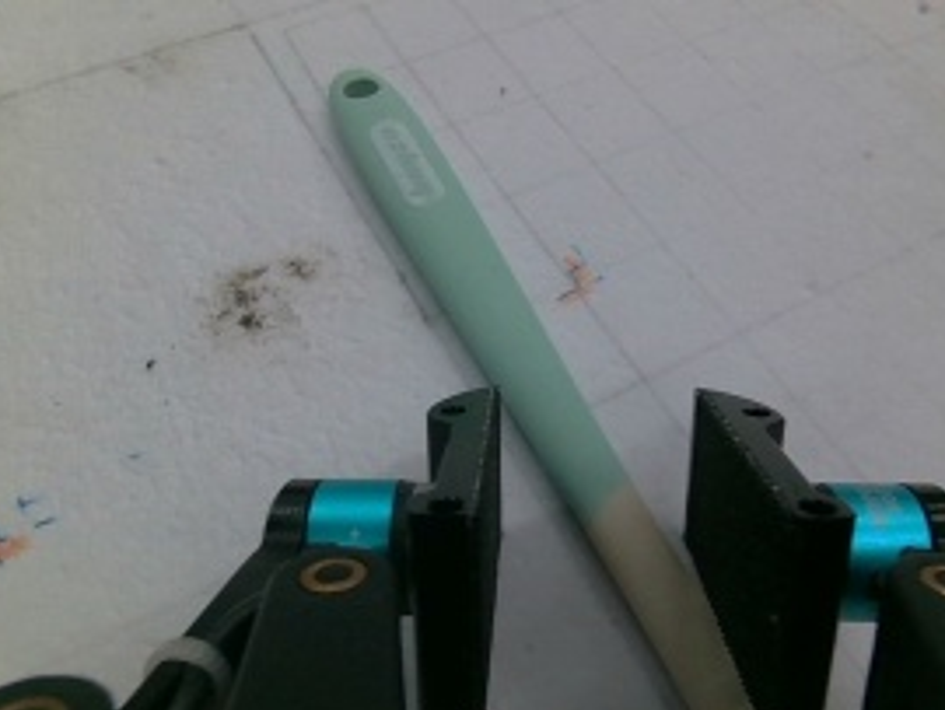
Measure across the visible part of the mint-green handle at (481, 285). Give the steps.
Actual size ≈ 1.3 cm
Endpoints: (446, 308), (508, 269)
Size in the image = √((508 − 446)² + (308 − 269)²) = 73 px
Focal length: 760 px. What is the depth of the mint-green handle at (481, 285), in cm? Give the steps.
Distance from the camera = focal length × actual size / size in the image = 760 × 1.3 / 73 = 13.5 cm
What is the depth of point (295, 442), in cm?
11.9
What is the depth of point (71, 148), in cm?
15.2
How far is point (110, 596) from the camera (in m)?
0.11
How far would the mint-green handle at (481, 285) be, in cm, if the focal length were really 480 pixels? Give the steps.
Distance from the camera = focal length × actual size / size in the image = 480 × 1.3 / 73 = 8.5 cm
